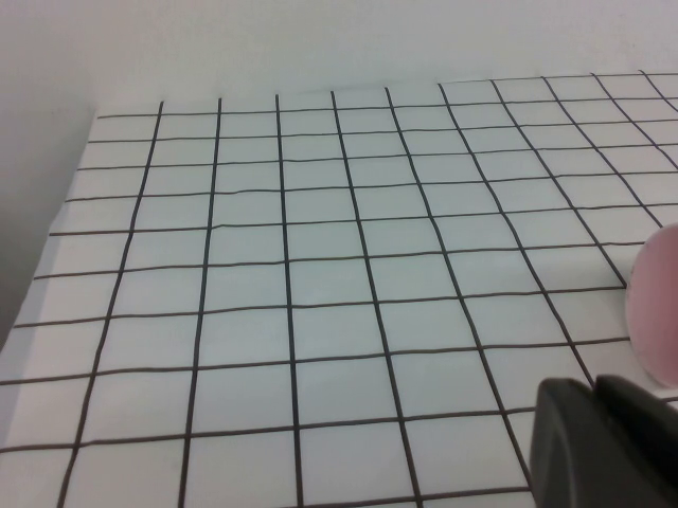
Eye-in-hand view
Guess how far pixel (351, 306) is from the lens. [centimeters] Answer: Estimated at 40.4 cm.
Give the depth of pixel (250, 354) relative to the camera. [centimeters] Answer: It's roughly 37.0 cm from the lens.
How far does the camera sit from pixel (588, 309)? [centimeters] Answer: Depth: 41.2 cm.
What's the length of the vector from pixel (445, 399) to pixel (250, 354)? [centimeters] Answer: My estimate is 11.3 cm.
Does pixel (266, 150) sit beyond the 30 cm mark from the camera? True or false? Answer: true
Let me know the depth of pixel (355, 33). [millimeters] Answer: 575 mm.
